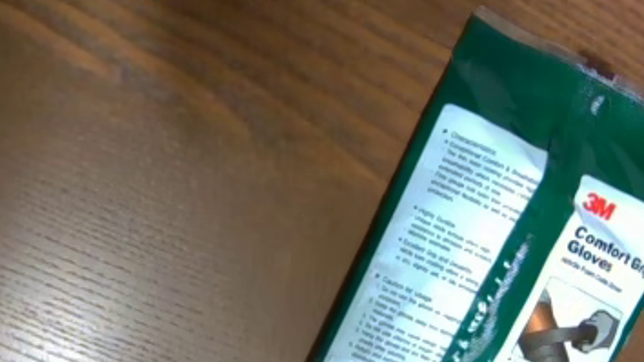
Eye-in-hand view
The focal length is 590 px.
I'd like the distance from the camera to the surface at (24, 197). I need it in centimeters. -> 23.3
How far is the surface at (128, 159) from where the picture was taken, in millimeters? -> 241
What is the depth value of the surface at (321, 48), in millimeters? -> 256
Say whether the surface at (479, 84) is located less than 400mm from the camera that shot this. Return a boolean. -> True
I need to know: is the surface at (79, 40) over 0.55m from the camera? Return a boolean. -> False
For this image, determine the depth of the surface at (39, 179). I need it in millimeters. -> 233
